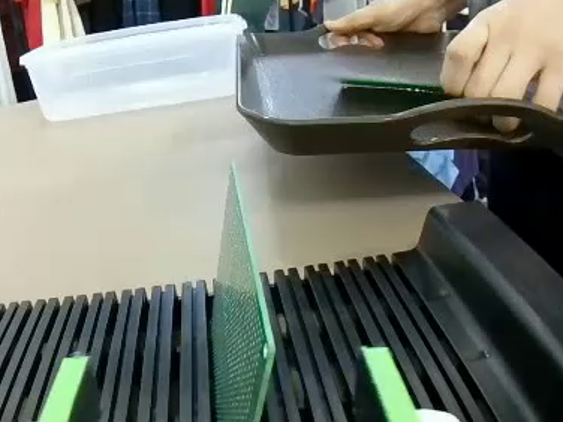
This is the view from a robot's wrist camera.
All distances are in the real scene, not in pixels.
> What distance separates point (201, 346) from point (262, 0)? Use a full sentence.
A straight line from point (201, 346) to point (262, 0) would be 72.0in long.
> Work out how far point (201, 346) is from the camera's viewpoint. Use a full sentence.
Point (201, 346) sits 9.1in from the camera.
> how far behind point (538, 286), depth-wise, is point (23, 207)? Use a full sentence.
The extra depth of point (23, 207) over point (538, 286) is 8.7in.
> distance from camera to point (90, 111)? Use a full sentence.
From the viewpoint of this photo, point (90, 111) is 28.8in away.
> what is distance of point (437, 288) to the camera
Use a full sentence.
Seen from the camera, point (437, 288) lies at a depth of 10.1in.
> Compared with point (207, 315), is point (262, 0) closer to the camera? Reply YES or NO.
NO
